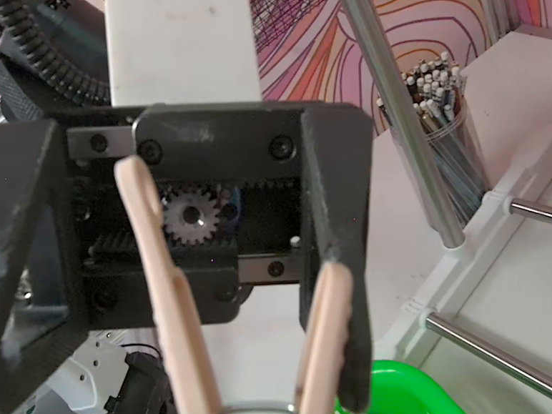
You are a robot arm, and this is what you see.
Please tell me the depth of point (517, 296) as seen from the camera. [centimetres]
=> 51.1
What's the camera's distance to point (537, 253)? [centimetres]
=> 53.3
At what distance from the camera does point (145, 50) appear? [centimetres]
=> 14.8
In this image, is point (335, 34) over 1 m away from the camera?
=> no
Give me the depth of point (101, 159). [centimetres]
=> 14.1
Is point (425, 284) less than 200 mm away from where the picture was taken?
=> no
